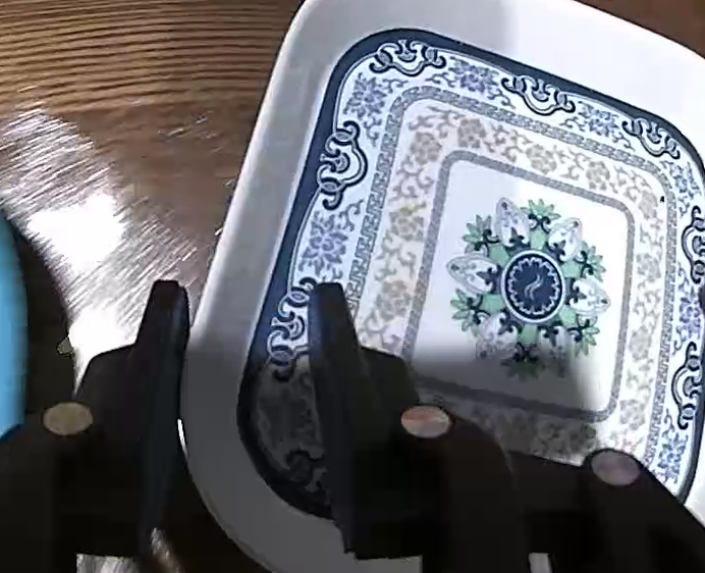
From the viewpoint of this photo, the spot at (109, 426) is 8.2 centimeters away.
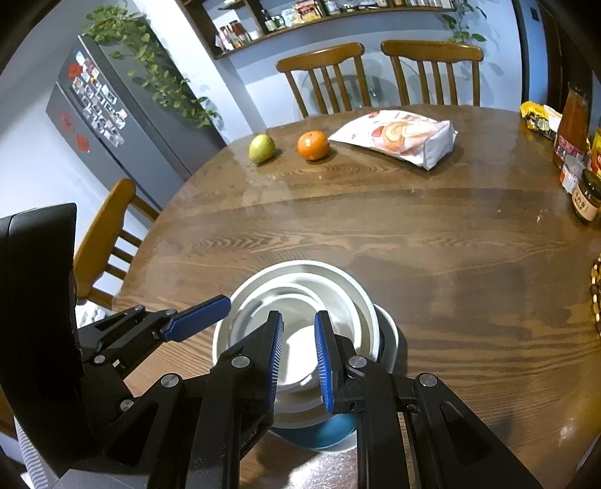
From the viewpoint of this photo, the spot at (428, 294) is 21.1 centimeters away.
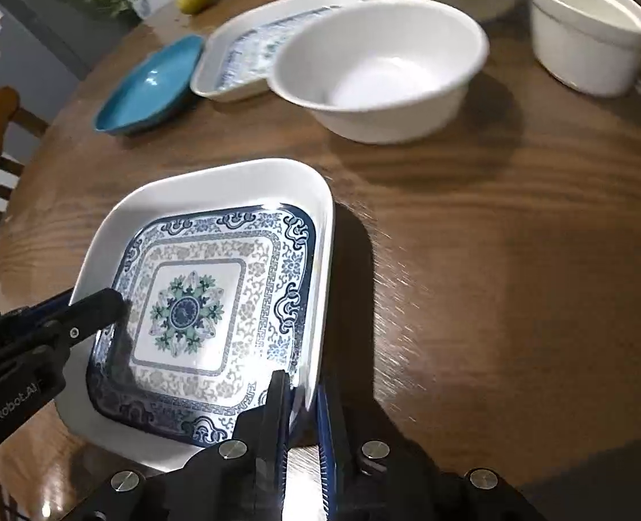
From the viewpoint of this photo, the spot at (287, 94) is 15.5 centimeters away.
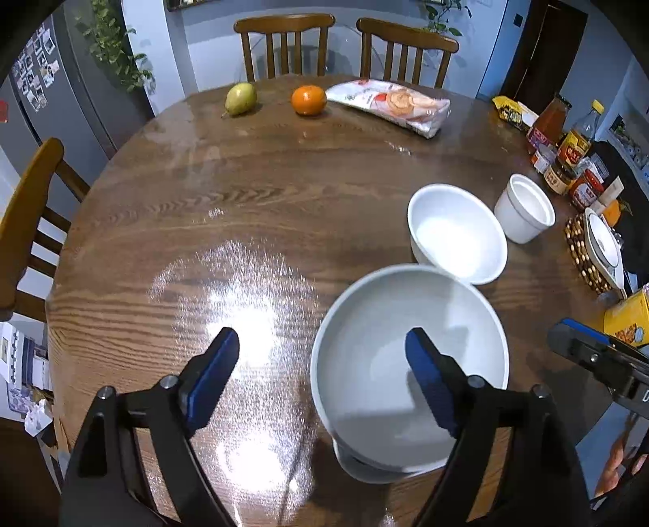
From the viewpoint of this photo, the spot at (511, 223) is 24.9 centimeters away.
